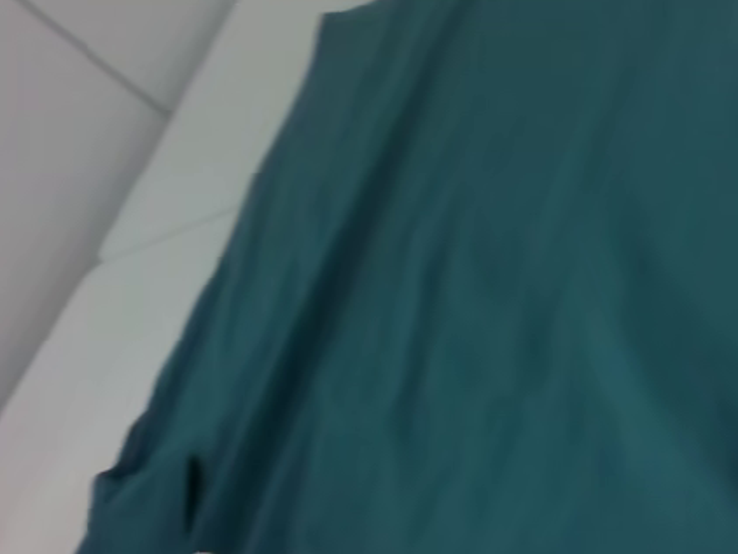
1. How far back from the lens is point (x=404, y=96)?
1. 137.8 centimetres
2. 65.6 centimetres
2
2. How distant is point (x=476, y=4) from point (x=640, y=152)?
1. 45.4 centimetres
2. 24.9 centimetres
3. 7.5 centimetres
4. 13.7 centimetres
2
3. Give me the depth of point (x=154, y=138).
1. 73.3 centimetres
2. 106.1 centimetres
2
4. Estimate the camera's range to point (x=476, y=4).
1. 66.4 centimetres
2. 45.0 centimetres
1
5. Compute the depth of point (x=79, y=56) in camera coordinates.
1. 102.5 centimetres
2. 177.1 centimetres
1
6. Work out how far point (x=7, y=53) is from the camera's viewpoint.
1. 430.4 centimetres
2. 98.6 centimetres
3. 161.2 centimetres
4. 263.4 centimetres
2
